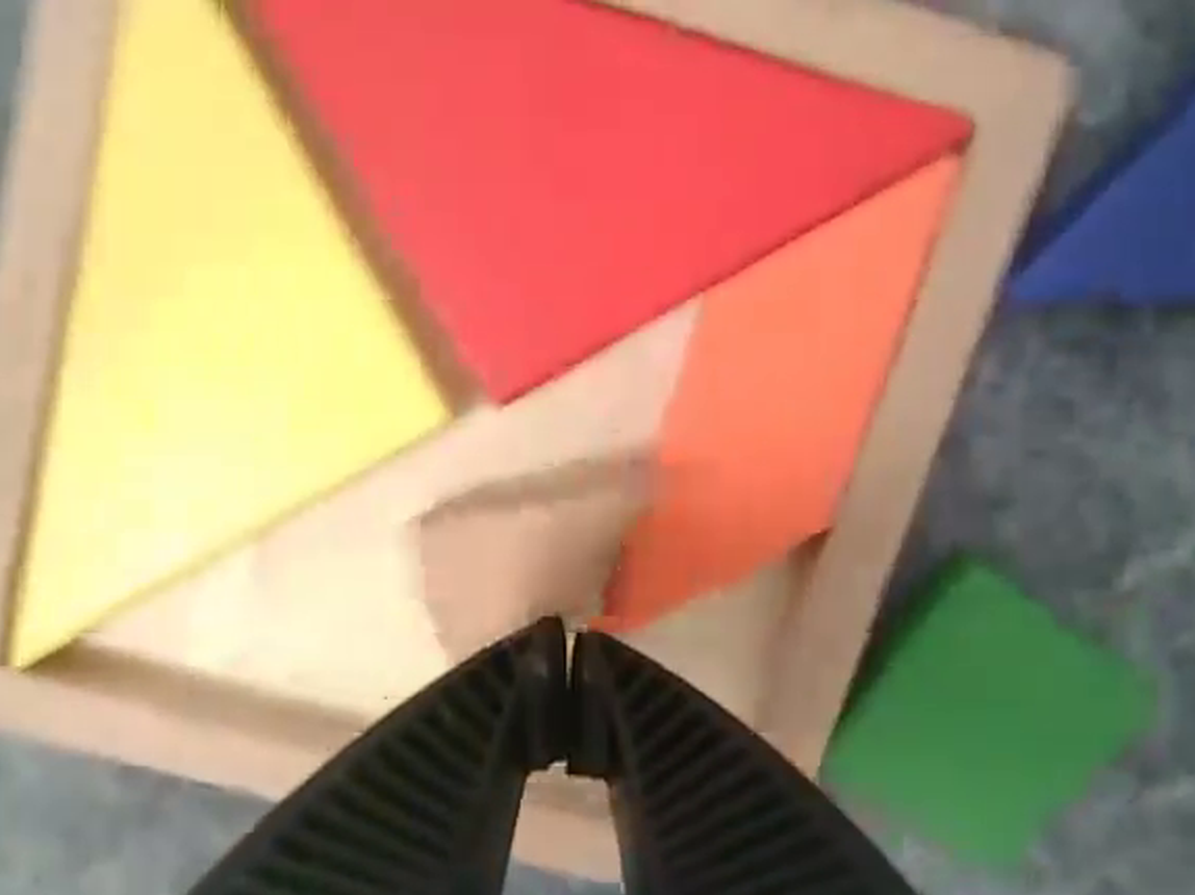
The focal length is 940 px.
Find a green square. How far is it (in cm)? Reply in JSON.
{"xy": [985, 706], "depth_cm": 13.5}
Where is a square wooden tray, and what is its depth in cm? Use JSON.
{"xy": [309, 596], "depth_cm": 13.7}
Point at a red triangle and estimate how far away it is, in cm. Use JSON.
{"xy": [579, 167], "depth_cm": 12.1}
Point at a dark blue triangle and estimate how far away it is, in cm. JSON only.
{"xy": [1181, 207], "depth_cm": 12.0}
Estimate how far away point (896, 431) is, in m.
0.128
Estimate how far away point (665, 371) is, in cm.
13.0
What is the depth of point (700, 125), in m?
0.120
